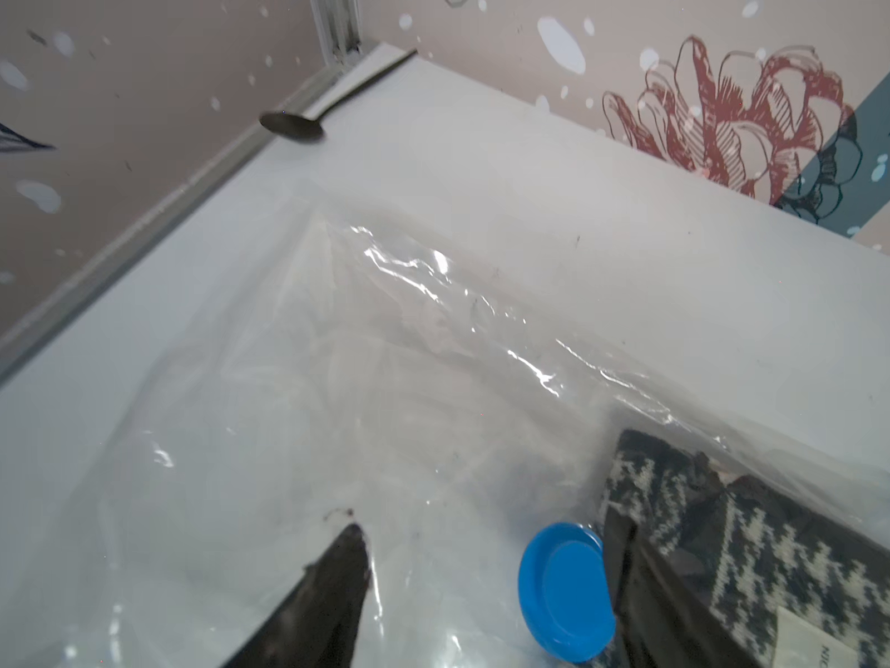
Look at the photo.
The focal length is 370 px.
The TCP, moving up or down in the tool frame to center on the small white label, needs to go 12.7 cm down.
The approach-axis offset between the TCP and the small white label is 3.5 cm.
The left-right offset of the small white label with respect to the end effector is 16.1 cm to the right.
